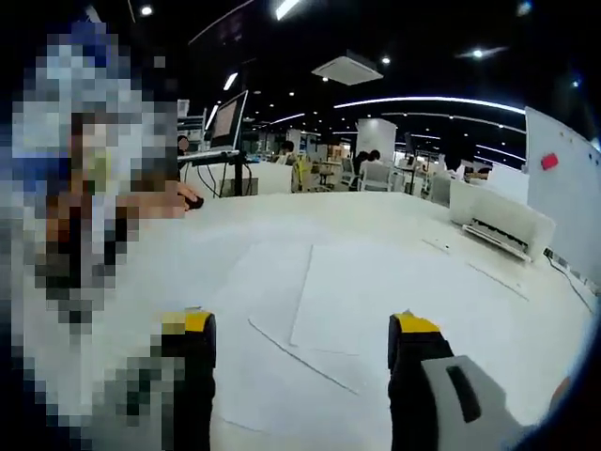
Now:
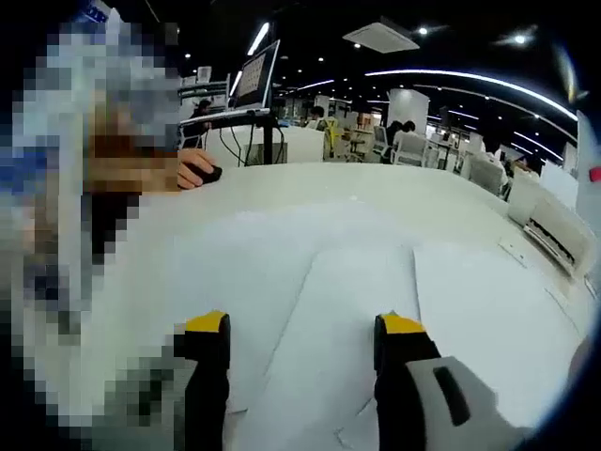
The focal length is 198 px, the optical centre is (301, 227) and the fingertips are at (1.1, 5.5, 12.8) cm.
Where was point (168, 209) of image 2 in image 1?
[166, 228]
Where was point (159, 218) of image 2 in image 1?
[158, 236]
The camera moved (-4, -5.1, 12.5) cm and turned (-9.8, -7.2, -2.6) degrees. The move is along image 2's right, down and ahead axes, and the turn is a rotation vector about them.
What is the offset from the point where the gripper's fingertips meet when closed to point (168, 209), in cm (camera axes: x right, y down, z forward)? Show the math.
Match in image 1: (166, 228)
Lens distortion: too large to triangulate
Estimated depth: about 25.5 cm
Right of the camera: about -20.7 cm
Down from the camera: about -2.9 cm
Offset = (right, down, depth) - fingertips = (-20.7, -2.9, 25.5) - (1.1, 5.5, 12.8) = (-21.8, -8.4, 12.7) cm
Between the fingers? no
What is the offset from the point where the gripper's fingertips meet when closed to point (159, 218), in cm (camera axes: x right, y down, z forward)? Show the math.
Match in image 1: (158, 236)
Lens distortion: too large to triangulate
Estimated depth: about 23.1 cm
Right of the camera: about -20.6 cm
Down from the camera: about -1.4 cm
Offset = (right, down, depth) - fingertips = (-20.6, -1.4, 23.1) - (1.1, 5.5, 12.8) = (-21.7, -6.9, 10.3) cm
Between the fingers? no
